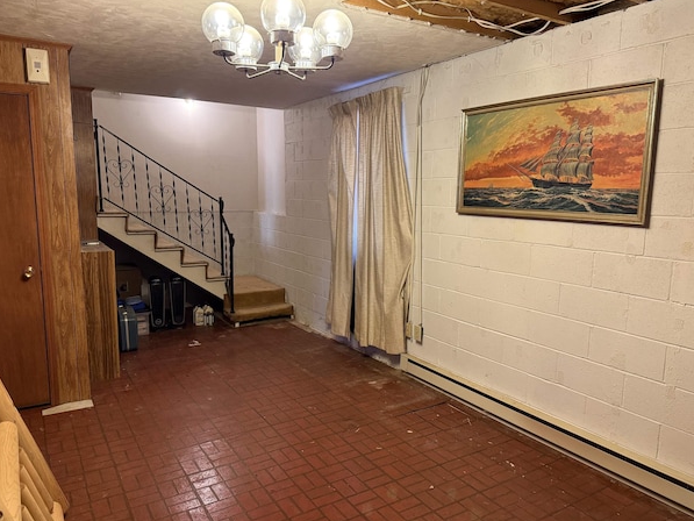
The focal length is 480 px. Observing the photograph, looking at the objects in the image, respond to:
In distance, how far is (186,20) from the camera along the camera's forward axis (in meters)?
2.76

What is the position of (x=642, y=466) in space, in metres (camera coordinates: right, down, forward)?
(1.56, 1.09, 2.54)

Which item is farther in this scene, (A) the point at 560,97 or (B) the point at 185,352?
(B) the point at 185,352

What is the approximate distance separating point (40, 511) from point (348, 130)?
3683 mm

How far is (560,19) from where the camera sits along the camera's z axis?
270 cm

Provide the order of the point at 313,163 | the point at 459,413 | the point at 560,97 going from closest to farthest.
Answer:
the point at 560,97 < the point at 459,413 < the point at 313,163

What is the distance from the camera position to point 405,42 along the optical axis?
10.4 feet

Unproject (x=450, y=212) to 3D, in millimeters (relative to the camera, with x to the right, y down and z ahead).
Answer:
(781, -364, 3653)

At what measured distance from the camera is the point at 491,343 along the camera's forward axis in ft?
11.2

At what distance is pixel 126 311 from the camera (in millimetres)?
4876

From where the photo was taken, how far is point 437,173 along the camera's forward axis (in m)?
3.74

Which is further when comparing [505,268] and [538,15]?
[505,268]

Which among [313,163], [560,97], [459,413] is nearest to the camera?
[560,97]

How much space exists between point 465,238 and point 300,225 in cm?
268

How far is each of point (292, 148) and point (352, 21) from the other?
316cm

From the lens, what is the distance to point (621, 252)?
102 inches

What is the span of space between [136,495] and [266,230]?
4486 mm

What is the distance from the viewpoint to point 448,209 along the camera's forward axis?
3.67m

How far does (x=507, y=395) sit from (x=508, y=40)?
234 cm

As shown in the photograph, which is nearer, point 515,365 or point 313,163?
point 515,365

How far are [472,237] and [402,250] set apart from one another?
726 millimetres

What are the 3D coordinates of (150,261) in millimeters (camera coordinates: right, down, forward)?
(-2652, 9, 6556)

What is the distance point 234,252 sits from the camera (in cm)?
709
